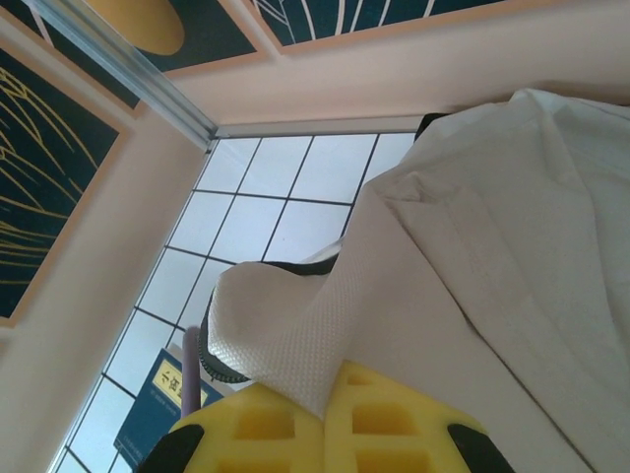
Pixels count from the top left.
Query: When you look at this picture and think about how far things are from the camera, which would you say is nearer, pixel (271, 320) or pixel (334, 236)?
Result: Pixel (271, 320)
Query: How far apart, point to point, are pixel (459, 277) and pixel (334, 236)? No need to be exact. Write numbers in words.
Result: One hundred seventy-nine millimetres
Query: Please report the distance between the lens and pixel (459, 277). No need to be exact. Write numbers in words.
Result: Two hundred eighty-five millimetres
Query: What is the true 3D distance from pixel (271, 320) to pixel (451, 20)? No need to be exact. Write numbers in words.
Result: Three hundred fifty-six millimetres
